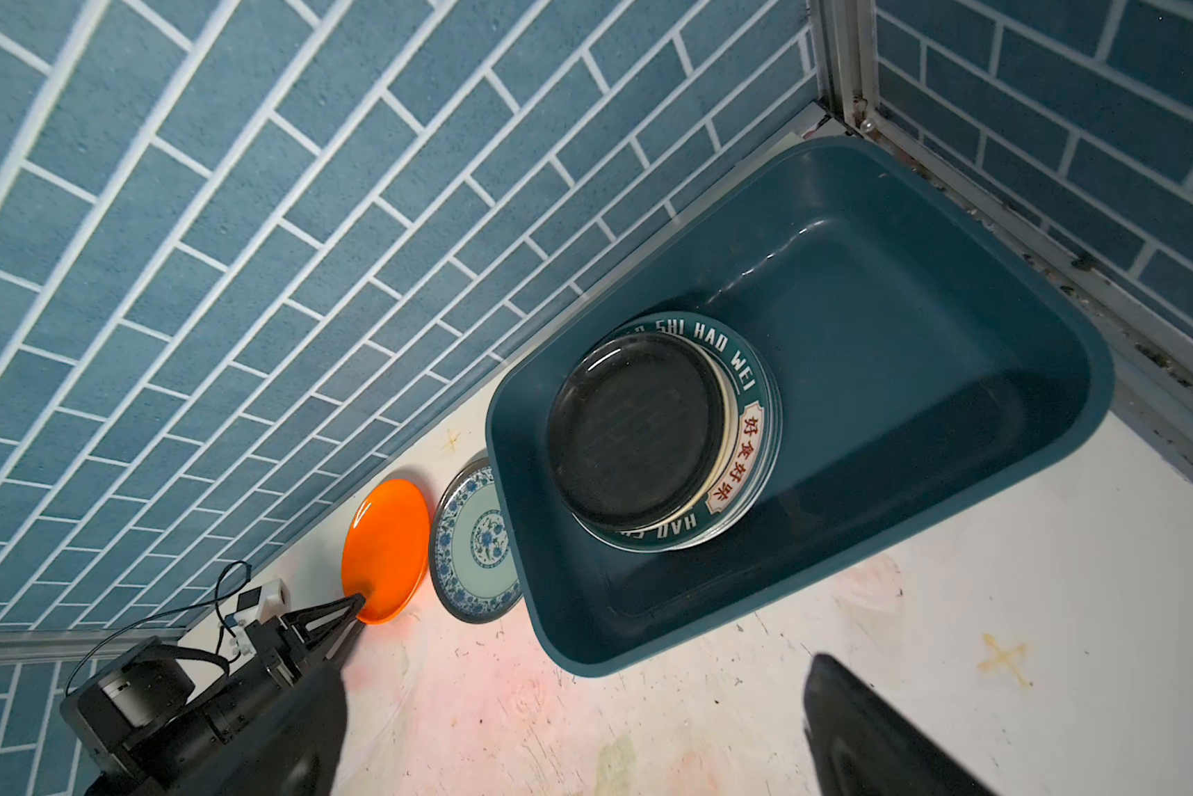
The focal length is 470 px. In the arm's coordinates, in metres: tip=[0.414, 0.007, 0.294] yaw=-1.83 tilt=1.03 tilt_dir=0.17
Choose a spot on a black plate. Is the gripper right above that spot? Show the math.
Black plate: pixel (639, 425)
Where the gripper would land: (805, 654)
Offset right in the picture ~ -0.081 m
Offset up in the picture ~ 0.151 m
Picture right, in the arm's axes = (cos(yaw), sin(yaw)) = (cos(-1.83), sin(-1.83)) = (-0.256, -0.967)
Picture up, in the arm's axes = (-sin(yaw), cos(yaw)) = (0.967, -0.256)
Move = offset right * picture right + offset up * picture up = -0.081 * (-0.256, -0.967) + 0.151 * (0.967, -0.256) = (0.167, 0.040) m
Goal = tip + move = (0.414, 0.007) + (0.167, 0.040) = (0.581, 0.047) m
Distance to move = sqrt(0.167**2 + 0.040**2) = 0.172 m
Lined up (within 0.02 m)? 0.172 >= 0.02, so no
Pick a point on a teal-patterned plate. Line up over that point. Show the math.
Teal-patterned plate: pixel (476, 542)
Where the gripper would land: (805, 654)
Offset right in the picture ~ -0.291 m
Offset up in the picture ~ 0.095 m
Picture right, in the arm's axes = (cos(yaw), sin(yaw)) = (cos(-1.83), sin(-1.83)) = (-0.256, -0.967)
Picture up, in the arm's axes = (-sin(yaw), cos(yaw)) = (0.967, -0.256)
Move = offset right * picture right + offset up * picture up = -0.291 * (-0.256, -0.967) + 0.095 * (0.967, -0.256) = (0.166, 0.257) m
Goal = tip + move = (0.414, 0.007) + (0.166, 0.257) = (0.580, 0.264) m
Distance to move = sqrt(0.166**2 + 0.257**2) = 0.306 m
Already lined up (within 0.02 m)? 0.306 >= 0.02, so no
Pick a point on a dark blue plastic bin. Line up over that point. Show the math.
Dark blue plastic bin: pixel (935, 267)
Where the gripper would land: (805, 654)
Offset right in the picture ~ 0.126 m
Offset up in the picture ~ 0.215 m
Picture right, in the arm's axes = (cos(yaw), sin(yaw)) = (cos(-1.83), sin(-1.83)) = (-0.256, -0.967)
Picture up, in the arm's axes = (-sin(yaw), cos(yaw)) = (0.967, -0.256)
Move = offset right * picture right + offset up * picture up = 0.126 * (-0.256, -0.967) + 0.215 * (0.967, -0.256) = (0.176, -0.177) m
Goal = tip + move = (0.414, 0.007) + (0.176, -0.177) = (0.590, -0.170) m
Distance to move = sqrt(0.176**2 + (-0.177)**2) = 0.250 m
Already lined up (within 0.02 m)? 0.250 >= 0.02, so no
